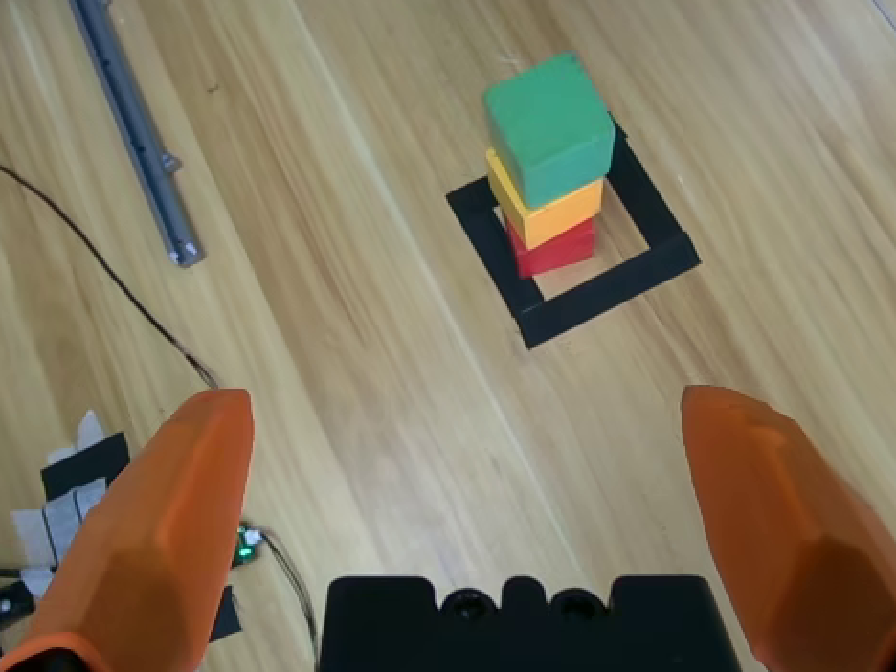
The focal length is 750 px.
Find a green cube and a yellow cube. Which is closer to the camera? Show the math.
Green cube: pixel (550, 125), depth ~ 29.6 cm
Yellow cube: pixel (542, 223), depth ~ 34.5 cm
Compare the depths: 29.6 < 34.5
Closer: green cube
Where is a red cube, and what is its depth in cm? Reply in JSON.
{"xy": [573, 246], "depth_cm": 38.6}
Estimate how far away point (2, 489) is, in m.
0.44
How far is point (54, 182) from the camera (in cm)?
47.2
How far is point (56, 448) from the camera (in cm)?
43.8
